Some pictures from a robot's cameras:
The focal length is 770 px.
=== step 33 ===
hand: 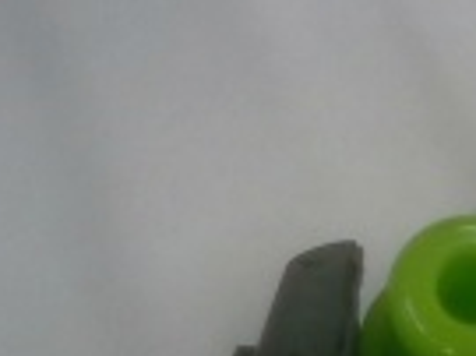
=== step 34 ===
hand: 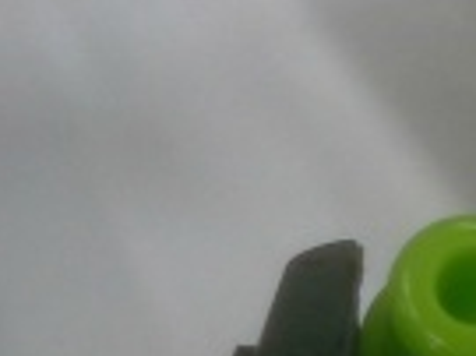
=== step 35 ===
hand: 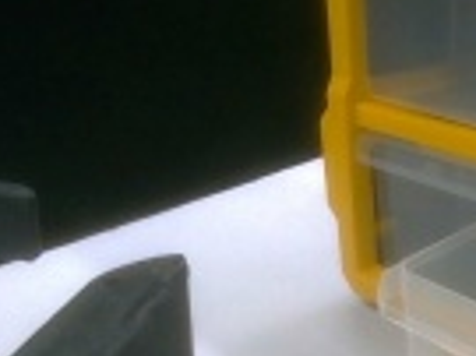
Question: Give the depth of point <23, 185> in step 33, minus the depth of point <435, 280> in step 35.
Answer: -131 mm

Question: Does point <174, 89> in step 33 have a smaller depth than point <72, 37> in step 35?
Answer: Yes

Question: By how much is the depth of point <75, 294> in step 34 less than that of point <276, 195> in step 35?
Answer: 394 mm

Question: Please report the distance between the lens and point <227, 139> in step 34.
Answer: 251 mm

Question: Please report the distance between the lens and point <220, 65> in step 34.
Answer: 275 mm

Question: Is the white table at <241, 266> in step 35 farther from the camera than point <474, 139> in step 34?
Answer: Yes

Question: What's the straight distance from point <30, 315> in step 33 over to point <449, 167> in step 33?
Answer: 73 mm

